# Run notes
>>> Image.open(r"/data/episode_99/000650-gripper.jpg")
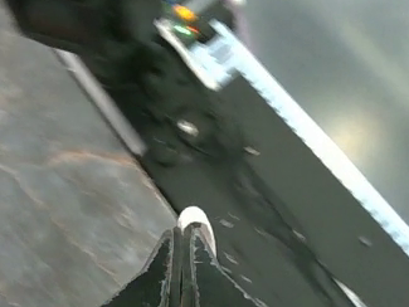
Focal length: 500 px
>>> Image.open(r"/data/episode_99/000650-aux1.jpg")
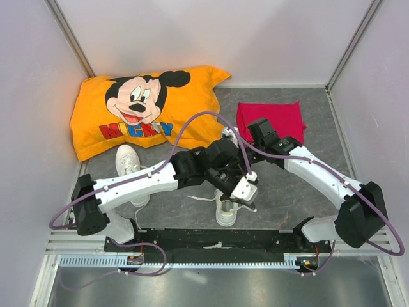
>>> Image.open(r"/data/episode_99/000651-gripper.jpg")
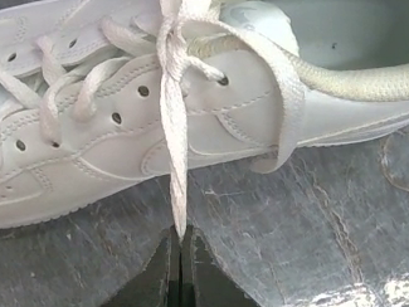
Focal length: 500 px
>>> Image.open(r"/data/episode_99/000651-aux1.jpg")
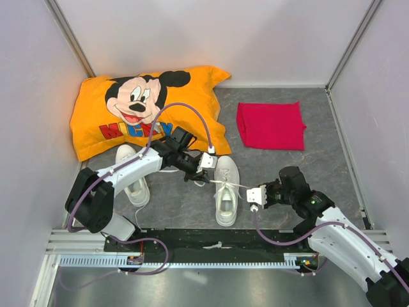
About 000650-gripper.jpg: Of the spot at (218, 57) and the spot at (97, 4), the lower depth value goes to the spot at (97, 4).
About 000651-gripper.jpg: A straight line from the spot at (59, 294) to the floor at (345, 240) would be 15 centimeters long.
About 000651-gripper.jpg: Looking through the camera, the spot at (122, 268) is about 24 centimeters away.
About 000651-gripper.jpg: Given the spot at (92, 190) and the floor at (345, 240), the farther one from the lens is the floor at (345, 240).
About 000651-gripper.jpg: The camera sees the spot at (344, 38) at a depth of 23 centimeters.
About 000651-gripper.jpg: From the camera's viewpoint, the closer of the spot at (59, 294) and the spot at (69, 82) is the spot at (69, 82).
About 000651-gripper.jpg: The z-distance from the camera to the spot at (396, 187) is 26 centimeters.
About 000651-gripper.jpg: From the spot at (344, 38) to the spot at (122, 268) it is 15 centimeters.
